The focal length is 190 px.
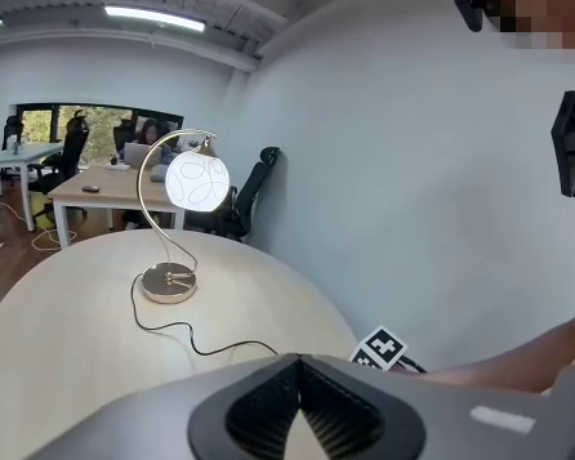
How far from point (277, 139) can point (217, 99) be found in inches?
92.12

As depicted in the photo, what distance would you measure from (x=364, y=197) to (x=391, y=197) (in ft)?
0.489

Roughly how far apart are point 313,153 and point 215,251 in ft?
3.134

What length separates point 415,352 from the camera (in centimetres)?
61.5

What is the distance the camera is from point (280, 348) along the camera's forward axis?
0.422 metres

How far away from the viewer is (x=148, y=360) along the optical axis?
0.281m

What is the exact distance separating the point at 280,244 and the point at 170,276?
3.574ft

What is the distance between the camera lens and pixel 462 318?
50.8 cm

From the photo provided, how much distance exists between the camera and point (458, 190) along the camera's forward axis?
0.595m

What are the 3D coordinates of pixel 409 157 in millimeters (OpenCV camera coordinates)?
(528, -334, 772)

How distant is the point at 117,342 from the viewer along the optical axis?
0.283 meters

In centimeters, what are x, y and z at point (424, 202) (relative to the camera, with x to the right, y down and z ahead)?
(55.2, -12.6, 70.2)

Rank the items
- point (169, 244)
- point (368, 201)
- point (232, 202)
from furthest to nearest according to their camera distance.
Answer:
point (232, 202) → point (368, 201) → point (169, 244)

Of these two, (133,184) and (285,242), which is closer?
(133,184)

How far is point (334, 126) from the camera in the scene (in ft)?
3.857

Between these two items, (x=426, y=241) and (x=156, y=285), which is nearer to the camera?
(x=156, y=285)

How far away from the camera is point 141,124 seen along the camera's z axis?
8.929ft

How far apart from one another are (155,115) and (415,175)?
3.825 m

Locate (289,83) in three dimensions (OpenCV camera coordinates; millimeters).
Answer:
(13, -1422, 1708)

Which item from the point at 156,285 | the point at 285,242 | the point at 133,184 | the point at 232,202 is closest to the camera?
the point at 156,285

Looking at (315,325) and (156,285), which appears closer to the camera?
(156,285)

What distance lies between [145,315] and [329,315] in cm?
54.1

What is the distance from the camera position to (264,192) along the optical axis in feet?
6.027
